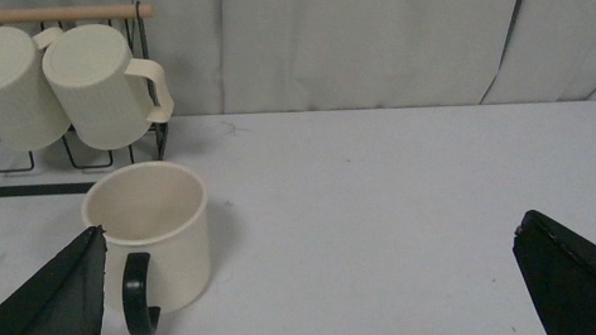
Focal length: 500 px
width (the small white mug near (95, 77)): 8.6 cm
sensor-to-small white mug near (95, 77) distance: 42.6 cm
